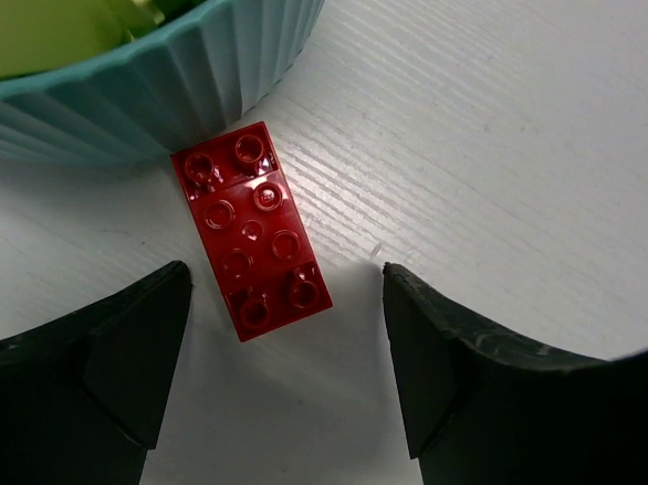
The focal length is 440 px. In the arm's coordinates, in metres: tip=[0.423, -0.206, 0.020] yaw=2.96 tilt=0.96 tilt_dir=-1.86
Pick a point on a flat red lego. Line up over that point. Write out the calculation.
Flat red lego: pixel (251, 229)
Spot straight below the gripper: (284, 272)
Error right in the picture ≈ -0.012 m
Error up in the picture ≈ 0.014 m
Picture right, in the arm's axes = (cos(yaw), sin(yaw)) = (cos(2.96), sin(2.96)) = (-0.984, 0.181)
Picture up, in the arm's axes = (-sin(yaw), cos(yaw)) = (-0.181, -0.984)
Move = error right × picture right + error up × picture up = -0.012 × (-0.984, 0.181) + 0.014 × (-0.181, -0.984) = (0.009, -0.016) m
Goal = tip + move = (0.423, -0.206) + (0.009, -0.016) = (0.432, -0.222) m
Length of the move = √(0.009² + (-0.016)²) = 0.018 m
Lined up before moving (within 0.02 m)? 0.018 < 0.02, so yes
